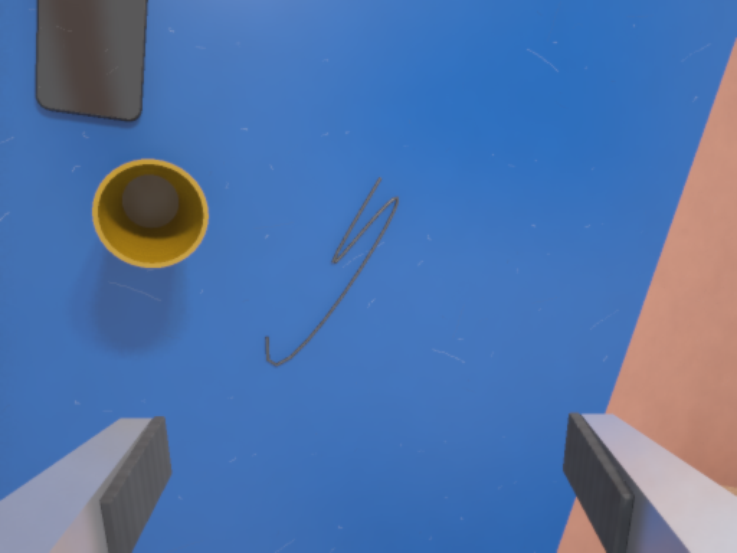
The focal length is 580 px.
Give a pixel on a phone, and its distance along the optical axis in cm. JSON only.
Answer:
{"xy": [91, 56], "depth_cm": 40.5}

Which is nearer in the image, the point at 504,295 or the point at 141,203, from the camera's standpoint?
the point at 141,203

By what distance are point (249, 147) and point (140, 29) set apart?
112mm

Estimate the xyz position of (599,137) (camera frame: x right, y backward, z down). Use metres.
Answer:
(0.233, -0.582, -0.140)

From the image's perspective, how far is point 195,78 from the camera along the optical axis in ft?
1.439

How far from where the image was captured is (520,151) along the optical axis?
55.3 cm

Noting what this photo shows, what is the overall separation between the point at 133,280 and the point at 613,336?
50.0 cm

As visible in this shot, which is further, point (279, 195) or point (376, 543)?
point (376, 543)

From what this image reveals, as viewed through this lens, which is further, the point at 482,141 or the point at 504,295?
the point at 504,295

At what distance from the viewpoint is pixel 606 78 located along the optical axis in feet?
1.873

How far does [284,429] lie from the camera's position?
52.3 cm

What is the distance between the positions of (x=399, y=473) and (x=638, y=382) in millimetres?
1636

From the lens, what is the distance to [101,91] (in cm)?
41.1

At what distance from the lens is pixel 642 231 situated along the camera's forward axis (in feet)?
2.056

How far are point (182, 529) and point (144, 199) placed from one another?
28.9cm

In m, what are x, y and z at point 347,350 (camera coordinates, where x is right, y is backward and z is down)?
(-0.019, -0.530, 0.068)

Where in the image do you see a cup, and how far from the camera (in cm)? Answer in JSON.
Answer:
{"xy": [150, 213], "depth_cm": 44.3}

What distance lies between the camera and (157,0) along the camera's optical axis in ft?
1.377

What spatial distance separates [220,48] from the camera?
0.441 metres
